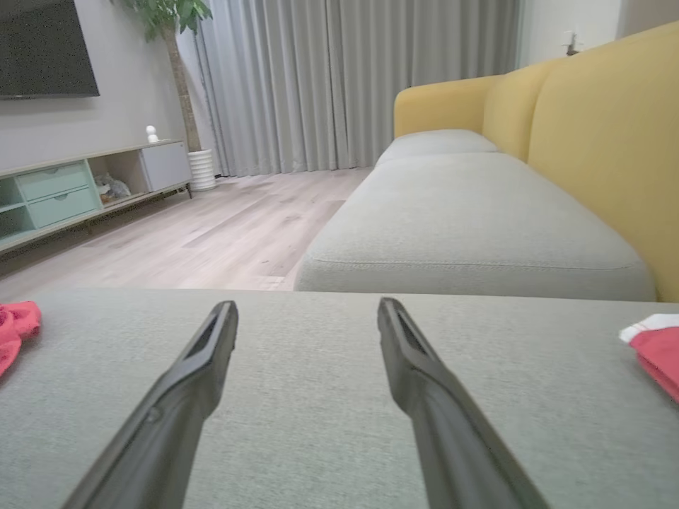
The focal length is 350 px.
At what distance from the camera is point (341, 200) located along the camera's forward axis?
7.910ft

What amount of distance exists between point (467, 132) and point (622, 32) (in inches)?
36.56

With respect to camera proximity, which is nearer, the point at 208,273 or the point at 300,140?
the point at 208,273

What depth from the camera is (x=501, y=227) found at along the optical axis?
0.628m

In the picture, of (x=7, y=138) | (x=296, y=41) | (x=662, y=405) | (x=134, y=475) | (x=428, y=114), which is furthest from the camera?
(x=296, y=41)

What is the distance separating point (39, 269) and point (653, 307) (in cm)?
229.6

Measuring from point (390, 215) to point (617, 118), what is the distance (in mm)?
486

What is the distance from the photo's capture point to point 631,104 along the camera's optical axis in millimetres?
700

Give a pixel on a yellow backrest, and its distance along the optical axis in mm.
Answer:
(648, 156), 627 mm

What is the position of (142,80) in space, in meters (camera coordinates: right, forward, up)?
(-1.665, 2.886, 1.475)

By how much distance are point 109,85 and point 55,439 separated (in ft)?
10.352

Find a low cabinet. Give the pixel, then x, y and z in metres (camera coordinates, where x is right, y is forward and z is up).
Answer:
(27, 198), at (-1.647, 1.681, 0.306)

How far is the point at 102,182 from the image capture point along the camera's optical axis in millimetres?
2348

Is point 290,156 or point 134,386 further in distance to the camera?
point 290,156

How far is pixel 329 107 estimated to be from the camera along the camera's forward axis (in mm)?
3538

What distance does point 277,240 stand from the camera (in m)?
1.756

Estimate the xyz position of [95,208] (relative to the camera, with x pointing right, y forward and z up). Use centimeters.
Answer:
(-153.3, 206.1, 29.3)

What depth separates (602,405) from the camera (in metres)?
0.229

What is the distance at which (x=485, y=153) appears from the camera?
1.435 metres
